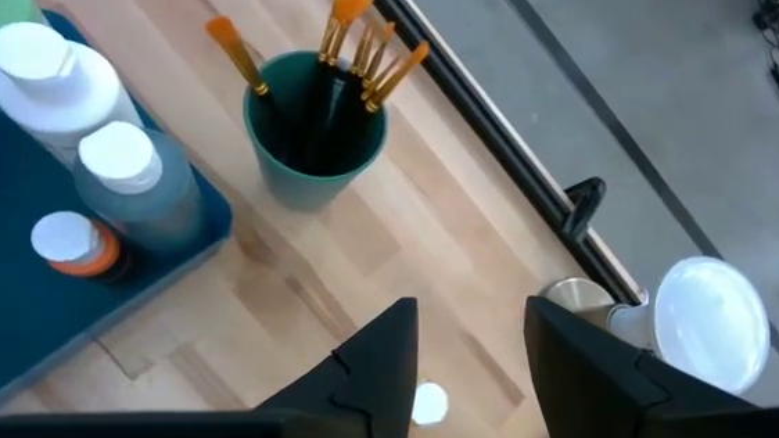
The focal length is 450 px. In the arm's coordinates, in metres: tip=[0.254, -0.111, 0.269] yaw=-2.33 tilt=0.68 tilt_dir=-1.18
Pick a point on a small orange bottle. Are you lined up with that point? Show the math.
Small orange bottle: at (75, 241)
Going straight down, the gripper lands at: (344, 347)
Gap right in the picture ≈ -0.155 m
Gap up in the picture ≈ 0.049 m
Picture right, in the arm's axes = (cos(yaw), sin(yaw)) = (cos(-2.33), sin(-2.33)) = (-0.688, -0.725)
Picture up, in the arm's axes = (-sin(yaw), cos(yaw)) = (0.725, -0.688)
Move = gap right · picture right + gap up · picture up = -0.155 · (-0.688, -0.725) + 0.049 · (0.725, -0.688) = (0.142, 0.079) m
Target = tip + move = (0.254, -0.111) + (0.142, 0.079) = (0.396, -0.032) m
Length of the move = √(0.142² + 0.079²) = 0.162 m
Lined up (within 0.02 m)? 0.162 ≥ 0.02, so no
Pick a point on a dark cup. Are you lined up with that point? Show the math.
Dark cup: at (307, 183)
Going straight down, the gripper lands at: (344, 347)
Gap right in the picture ≈ -0.041 m
Gap up in the picture ≈ 0.094 m
Picture right, in the arm's axes = (cos(yaw), sin(yaw)) = (cos(-2.33), sin(-2.33)) = (-0.688, -0.725)
Picture up, in the arm's axes = (-sin(yaw), cos(yaw)) = (0.725, -0.688)
Move = gap right · picture right + gap up · picture up = -0.041 · (-0.688, -0.725) + 0.094 · (0.725, -0.688) = (0.096, -0.035) m
Target = tip + move = (0.254, -0.111) + (0.096, -0.035) = (0.350, -0.146) m
Length of the move = √(0.096² + (-0.035)²) = 0.102 m
Lined up (within 0.02 m)? 0.102 ≥ 0.02, so no
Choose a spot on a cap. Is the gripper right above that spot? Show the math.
Cap: at (118, 154)
Going straight down, the gripper lands at: (344, 347)
Gap right in the picture ≈ -0.121 m
Gap up in the picture ≈ 0.075 m
Picture right, in the arm's axes = (cos(yaw), sin(yaw)) = (cos(-2.33), sin(-2.33)) = (-0.688, -0.725)
Picture up, in the arm's axes = (-sin(yaw), cos(yaw)) = (0.725, -0.688)
Move = gap right · picture right + gap up · picture up = -0.121 · (-0.688, -0.725) + 0.075 · (0.725, -0.688) = (0.138, 0.036) m
Target = tip + move = (0.254, -0.111) + (0.138, 0.036) = (0.392, -0.075) m
Length of the move = √(0.138² + 0.036²) = 0.143 m
Lined up (within 0.02 m)? 0.143 ≥ 0.02, so no
